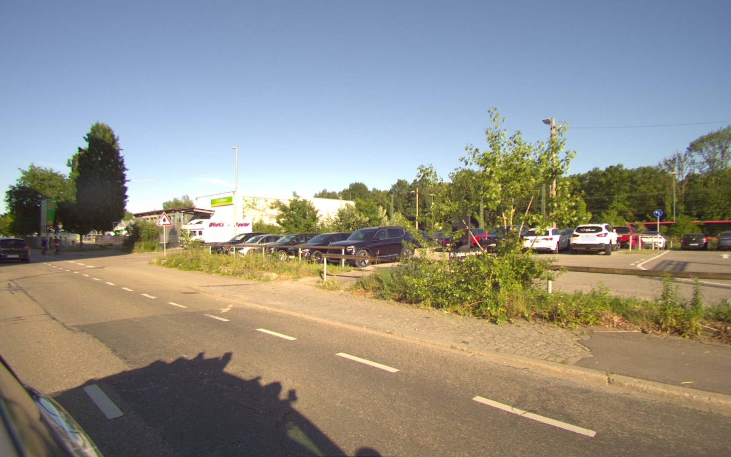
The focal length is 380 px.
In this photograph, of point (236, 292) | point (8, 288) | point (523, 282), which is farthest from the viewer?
point (8, 288)

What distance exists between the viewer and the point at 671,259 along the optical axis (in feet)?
51.3

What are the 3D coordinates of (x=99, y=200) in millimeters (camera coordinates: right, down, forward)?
(-29896, -2920, 43633)

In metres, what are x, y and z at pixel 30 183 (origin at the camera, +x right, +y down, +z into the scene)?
(-52.15, -6.68, 60.14)

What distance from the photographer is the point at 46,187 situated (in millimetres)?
60548

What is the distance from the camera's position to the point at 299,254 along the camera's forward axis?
54.4ft

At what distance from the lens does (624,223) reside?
41007 millimetres

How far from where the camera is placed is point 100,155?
4392 centimetres

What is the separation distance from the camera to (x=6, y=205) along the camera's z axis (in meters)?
59.2

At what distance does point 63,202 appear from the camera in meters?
62.0

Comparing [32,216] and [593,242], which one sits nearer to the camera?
[593,242]

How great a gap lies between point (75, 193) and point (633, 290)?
6363 centimetres

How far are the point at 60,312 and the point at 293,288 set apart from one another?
5.77 m

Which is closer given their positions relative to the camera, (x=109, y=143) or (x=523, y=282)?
(x=523, y=282)

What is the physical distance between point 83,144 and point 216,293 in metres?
43.5

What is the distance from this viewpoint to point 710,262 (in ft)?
46.3

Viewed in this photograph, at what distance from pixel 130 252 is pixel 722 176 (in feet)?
348

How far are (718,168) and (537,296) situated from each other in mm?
99575

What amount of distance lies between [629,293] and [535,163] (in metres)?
3.48

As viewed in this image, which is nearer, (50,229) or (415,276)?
(415,276)

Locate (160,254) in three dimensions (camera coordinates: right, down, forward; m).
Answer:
(-21.72, 2.85, 41.34)

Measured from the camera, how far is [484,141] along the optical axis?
7.46m

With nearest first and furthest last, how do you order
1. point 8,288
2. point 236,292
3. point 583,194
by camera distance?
1. point 583,194
2. point 236,292
3. point 8,288
